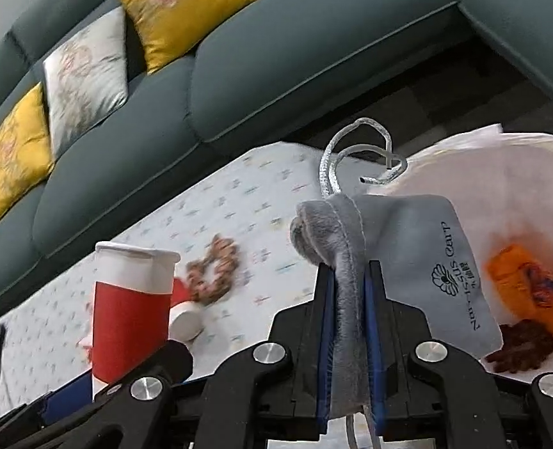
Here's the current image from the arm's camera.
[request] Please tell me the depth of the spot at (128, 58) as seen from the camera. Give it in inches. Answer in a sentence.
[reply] From where the picture was taken, the spot at (128, 58) is about 48.0 in away.
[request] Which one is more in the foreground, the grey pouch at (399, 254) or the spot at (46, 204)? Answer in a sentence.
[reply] In the depth comparison of the grey pouch at (399, 254) and the spot at (46, 204), the closer one is the grey pouch at (399, 254).
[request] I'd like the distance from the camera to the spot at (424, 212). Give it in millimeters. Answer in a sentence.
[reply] Along the camera's viewing axis, the spot at (424, 212) is 132 mm out.
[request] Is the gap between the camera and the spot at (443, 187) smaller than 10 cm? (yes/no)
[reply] no
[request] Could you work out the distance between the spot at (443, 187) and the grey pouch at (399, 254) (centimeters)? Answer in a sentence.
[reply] The real-world distance between the spot at (443, 187) and the grey pouch at (399, 254) is approximately 25.8 cm.
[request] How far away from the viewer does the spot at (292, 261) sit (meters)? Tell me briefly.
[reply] The spot at (292, 261) sits 0.397 m from the camera.
